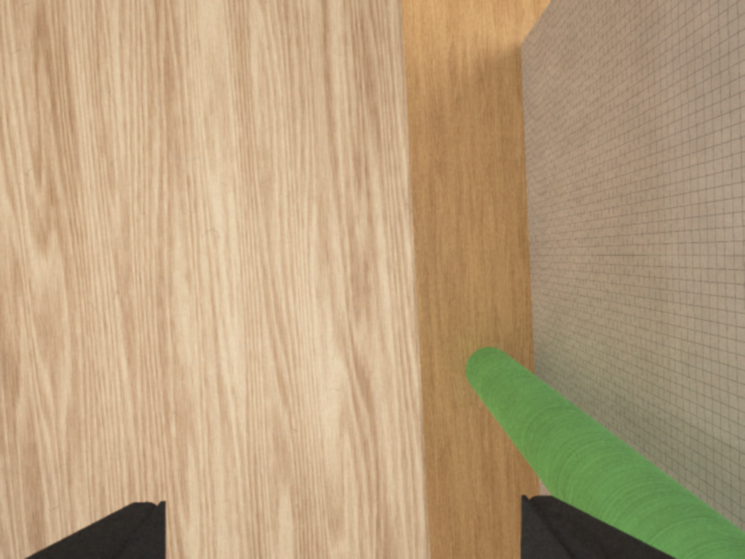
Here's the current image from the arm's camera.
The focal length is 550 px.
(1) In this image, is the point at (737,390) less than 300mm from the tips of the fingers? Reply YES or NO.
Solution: NO
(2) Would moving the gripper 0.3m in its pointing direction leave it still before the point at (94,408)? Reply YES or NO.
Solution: NO
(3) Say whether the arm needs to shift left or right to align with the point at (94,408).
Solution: left
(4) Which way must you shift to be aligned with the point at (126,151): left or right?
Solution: left
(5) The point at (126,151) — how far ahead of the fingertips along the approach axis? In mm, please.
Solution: 162
